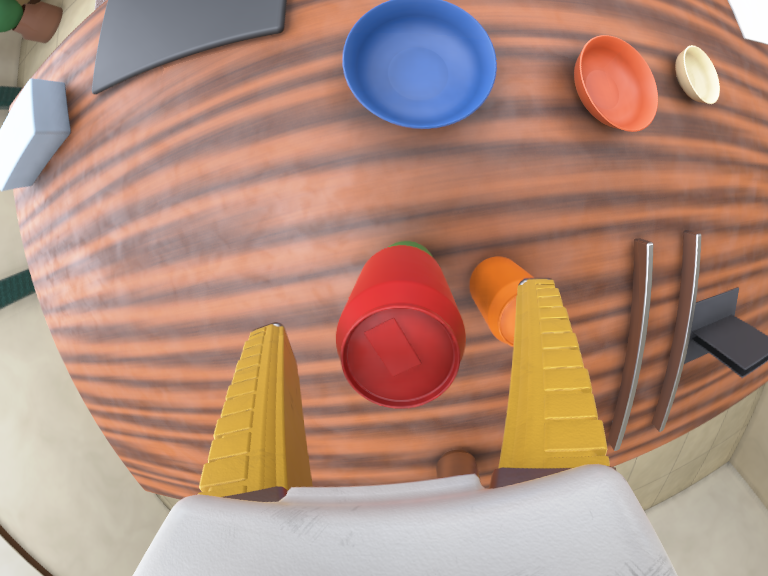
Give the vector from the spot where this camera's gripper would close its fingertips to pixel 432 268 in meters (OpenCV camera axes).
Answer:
(0.017, -0.030, 0.009)

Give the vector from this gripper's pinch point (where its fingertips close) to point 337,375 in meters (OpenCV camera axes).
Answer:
(-0.067, 0.089, 0.225)

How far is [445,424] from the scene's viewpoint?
0.409m

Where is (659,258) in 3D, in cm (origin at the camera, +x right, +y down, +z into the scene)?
(36.2, -3.9, 31.9)

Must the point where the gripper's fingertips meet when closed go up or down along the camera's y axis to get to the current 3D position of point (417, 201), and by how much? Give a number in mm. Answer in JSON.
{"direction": "up", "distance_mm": 108}

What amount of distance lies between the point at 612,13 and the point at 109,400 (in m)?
1.032

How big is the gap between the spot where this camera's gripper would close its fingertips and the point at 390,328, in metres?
0.040

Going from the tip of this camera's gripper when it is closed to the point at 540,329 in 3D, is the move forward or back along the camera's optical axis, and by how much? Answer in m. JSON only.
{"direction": "back", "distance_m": 0.065}

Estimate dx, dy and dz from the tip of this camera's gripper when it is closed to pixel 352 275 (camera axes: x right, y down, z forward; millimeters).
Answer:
(-43, -33, 184)

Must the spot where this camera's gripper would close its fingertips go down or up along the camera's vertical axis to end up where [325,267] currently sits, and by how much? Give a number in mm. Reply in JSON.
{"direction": "up", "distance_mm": 42}

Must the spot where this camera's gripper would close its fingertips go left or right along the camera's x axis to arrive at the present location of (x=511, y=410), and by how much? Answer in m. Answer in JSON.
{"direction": "right", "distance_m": 0.023}

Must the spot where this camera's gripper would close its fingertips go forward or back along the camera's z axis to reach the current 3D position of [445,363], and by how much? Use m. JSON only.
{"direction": "back", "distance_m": 0.034}

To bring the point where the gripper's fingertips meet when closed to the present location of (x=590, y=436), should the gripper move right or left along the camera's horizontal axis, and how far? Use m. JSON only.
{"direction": "right", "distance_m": 0.034}

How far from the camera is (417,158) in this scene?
30.8cm

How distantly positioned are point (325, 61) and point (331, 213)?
0.167m

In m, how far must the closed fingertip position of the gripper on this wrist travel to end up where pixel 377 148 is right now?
0.213

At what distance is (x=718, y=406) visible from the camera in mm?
394

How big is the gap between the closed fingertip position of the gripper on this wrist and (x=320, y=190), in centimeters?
21.2

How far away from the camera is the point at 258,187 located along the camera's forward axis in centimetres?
32.5

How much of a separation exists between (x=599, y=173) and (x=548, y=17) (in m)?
0.192
